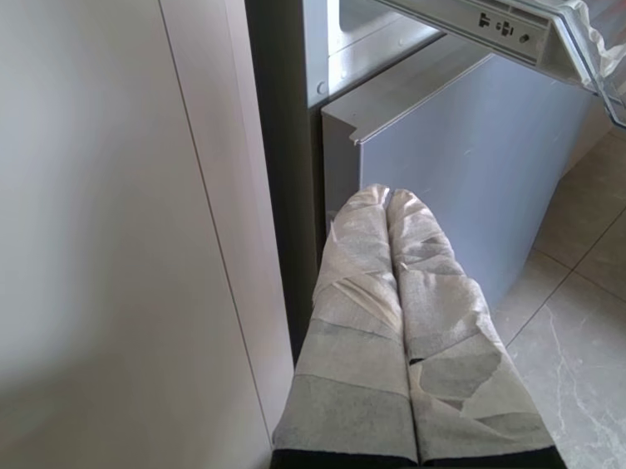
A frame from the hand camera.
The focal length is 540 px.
the surface at (609, 442) vs the surface at (126, 37) farther = surface at (609, 442)
the surface at (126, 37) to the surface at (25, 232) straight line (millimetres) = 142
distance camera to the surface at (25, 232) (millimetres) = 361
estimated depth of the surface at (610, 63) (millimetres) = 363
depth to the surface at (249, 81) (millimetres) = 437
measured depth of the surface at (453, 54) (millimetres) = 532
